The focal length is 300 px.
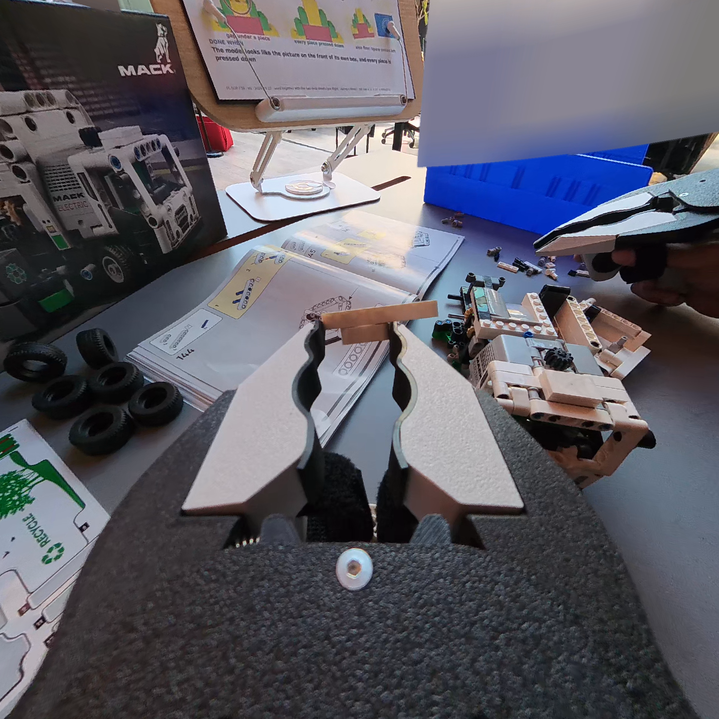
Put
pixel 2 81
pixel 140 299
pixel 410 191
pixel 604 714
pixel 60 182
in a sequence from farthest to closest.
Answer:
pixel 410 191
pixel 140 299
pixel 60 182
pixel 2 81
pixel 604 714

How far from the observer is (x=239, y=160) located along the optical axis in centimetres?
311.5

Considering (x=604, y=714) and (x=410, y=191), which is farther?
(x=410, y=191)

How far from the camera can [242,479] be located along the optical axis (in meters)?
0.068

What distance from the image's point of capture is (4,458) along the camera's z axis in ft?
0.595

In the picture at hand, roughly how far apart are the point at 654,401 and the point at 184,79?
1.632ft

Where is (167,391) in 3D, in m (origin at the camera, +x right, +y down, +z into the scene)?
(-0.131, 0.022, 0.206)

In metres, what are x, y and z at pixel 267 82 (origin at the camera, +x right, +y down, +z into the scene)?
(-0.098, -0.298, 0.324)

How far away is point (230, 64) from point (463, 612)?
44.8 cm

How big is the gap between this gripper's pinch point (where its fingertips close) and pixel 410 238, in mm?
307

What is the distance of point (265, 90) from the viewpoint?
0.323 meters

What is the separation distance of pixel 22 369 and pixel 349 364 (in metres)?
0.227

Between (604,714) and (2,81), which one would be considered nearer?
(604,714)

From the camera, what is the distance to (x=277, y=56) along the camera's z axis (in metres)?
0.327

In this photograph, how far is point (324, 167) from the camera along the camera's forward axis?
0.536 meters

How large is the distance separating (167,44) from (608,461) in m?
0.455

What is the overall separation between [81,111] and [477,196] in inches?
17.91

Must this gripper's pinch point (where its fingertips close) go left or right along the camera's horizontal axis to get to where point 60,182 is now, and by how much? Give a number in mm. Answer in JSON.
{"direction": "left", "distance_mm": 221}

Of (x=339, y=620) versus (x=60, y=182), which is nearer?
(x=339, y=620)

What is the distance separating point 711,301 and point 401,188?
1.501 ft

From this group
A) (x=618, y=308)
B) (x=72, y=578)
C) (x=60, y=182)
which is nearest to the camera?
(x=72, y=578)

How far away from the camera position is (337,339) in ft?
0.838

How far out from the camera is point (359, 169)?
0.629m

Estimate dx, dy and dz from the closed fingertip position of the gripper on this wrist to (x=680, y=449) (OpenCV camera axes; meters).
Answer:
(0.223, 0.077, 0.057)

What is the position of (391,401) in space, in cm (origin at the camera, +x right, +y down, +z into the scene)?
(2.4, 3.1, 22.6)

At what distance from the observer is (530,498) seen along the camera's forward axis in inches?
2.55

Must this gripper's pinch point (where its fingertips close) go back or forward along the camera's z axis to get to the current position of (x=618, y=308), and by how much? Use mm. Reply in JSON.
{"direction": "forward", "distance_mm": 173}
